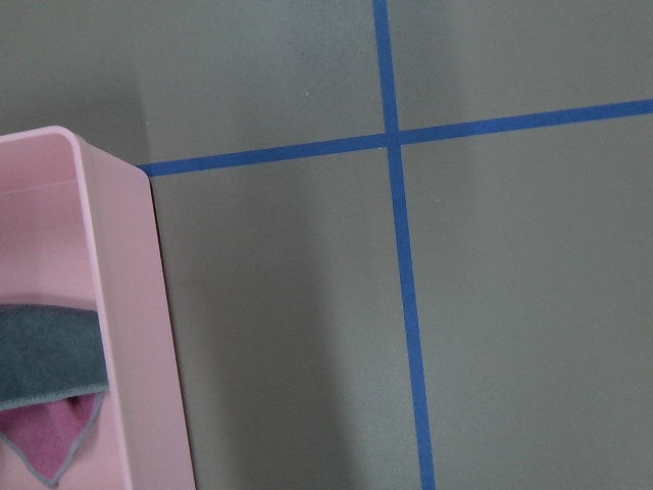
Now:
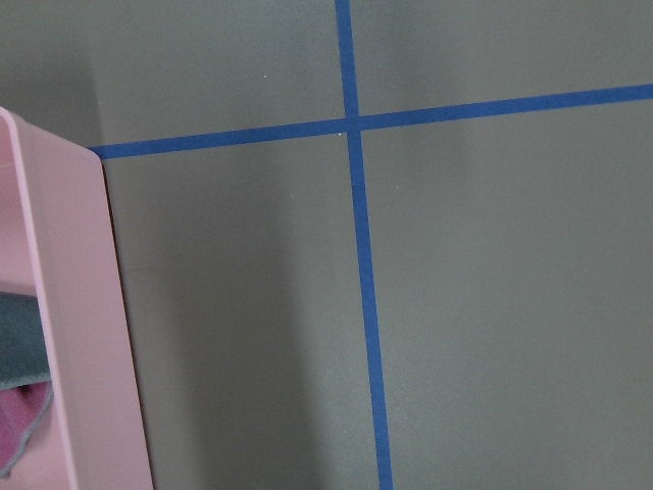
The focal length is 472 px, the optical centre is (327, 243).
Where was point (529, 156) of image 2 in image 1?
[568, 167]
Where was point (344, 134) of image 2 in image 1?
[384, 148]
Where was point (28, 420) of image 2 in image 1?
[77, 430]
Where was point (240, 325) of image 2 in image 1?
[283, 337]
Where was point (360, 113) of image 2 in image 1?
[400, 129]
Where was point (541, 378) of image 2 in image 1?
[586, 389]
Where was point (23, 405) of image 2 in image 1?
[72, 416]
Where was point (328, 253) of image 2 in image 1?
[369, 265]
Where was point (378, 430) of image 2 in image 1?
[421, 442]
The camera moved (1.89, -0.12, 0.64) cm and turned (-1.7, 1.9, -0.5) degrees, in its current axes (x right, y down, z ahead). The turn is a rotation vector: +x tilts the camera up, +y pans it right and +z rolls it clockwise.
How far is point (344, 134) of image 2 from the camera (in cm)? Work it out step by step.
Same point in image 1: (384, 148)
Lens distortion: small
Without the rotation = (384, 148) rotated by (1.7, -1.9, 0.5) degrees = (369, 134)
Shift in x = 369 - 344 = 25 px
Pixels from centre = 369 - 327 = 42 px
Depth = (focal length * move right - pixels from centre * move ahead) / shift = (472 * 1.89 - 42 * 0.64) / 25 = (892.08 - 26.88) / 25 = 865.2 / 25 = 34.6 cm
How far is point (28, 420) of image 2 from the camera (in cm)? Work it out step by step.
Same point in image 1: (77, 430)
Lens distortion: small
Without the rotation = (77, 430) rotated by (1.7, -1.9, 0.5) degrees = (58, 415)
Shift in x = 58 - 28 = 30 px
Pixels from centre = 58 - 327 = -269 px
Depth = (focal length * move right - pixels from centre * move ahead) / shift = (472 * 1.89 - (-269) * 0.64) / 30 = (892.08 - (-172.16)) / 30 = 1064.24 / 30 = 35.5 cm
